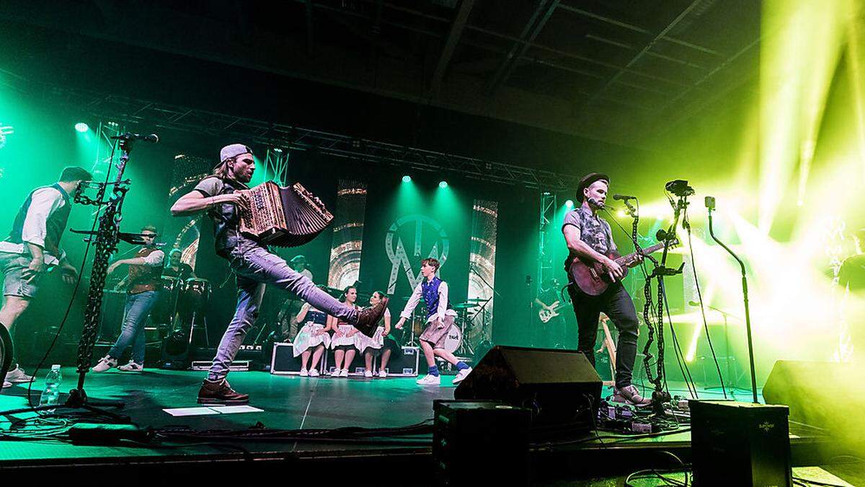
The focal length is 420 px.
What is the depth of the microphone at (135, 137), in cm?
330.7
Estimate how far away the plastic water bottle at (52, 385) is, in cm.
348.0
